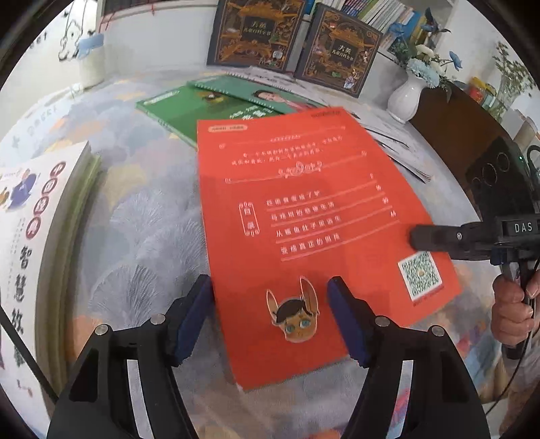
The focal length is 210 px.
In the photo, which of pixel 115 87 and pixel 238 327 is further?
pixel 115 87

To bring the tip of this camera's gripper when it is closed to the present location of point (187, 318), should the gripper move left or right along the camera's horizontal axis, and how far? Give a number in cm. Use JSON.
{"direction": "left", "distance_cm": 3.3}

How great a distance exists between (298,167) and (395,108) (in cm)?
55.0

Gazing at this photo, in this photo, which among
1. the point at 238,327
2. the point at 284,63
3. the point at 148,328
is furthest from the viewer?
the point at 284,63

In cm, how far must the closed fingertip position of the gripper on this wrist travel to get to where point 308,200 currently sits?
6.3

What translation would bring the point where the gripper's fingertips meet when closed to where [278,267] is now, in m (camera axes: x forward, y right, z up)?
(-0.007, 0.007, 0.009)

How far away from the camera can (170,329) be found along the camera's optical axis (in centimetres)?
6.7

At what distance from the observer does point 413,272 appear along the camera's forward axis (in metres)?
0.118

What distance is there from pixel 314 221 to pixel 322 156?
0.220 ft

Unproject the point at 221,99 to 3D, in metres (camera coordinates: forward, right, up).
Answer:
(0.230, -0.060, 0.163)

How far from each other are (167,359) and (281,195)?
12.5 centimetres

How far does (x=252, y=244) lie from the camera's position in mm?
130

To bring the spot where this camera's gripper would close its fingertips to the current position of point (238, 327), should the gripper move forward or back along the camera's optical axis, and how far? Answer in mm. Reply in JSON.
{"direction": "back", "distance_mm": 26}

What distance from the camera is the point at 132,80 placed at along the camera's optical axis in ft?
0.920

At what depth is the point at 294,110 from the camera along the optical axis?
24.0 cm

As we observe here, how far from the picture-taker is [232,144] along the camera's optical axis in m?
0.173

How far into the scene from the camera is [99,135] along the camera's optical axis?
16.3 cm

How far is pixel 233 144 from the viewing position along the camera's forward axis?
0.174 m

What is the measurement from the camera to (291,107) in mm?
246

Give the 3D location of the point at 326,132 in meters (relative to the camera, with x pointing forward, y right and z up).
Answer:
(0.185, 0.059, 0.092)

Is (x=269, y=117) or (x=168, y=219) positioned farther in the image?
(x=269, y=117)

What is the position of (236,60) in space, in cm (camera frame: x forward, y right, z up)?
(38.5, -7.6, 40.2)

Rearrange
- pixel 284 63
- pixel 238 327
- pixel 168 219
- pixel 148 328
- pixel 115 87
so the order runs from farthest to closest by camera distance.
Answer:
pixel 284 63 > pixel 115 87 > pixel 168 219 > pixel 238 327 > pixel 148 328

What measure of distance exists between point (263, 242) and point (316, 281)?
0.135 ft

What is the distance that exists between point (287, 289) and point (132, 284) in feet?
0.312

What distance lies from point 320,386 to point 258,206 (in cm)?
12.7

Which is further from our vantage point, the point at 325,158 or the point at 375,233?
the point at 325,158
